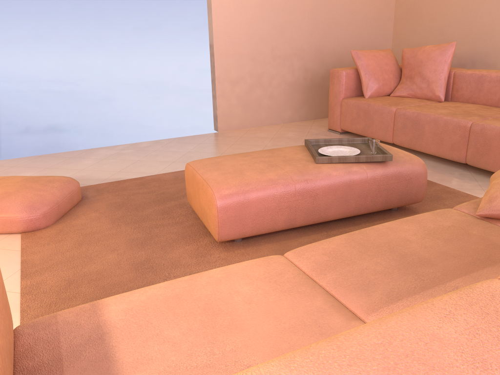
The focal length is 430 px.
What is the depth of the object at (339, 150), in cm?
252.1
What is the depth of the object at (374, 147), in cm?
244.0
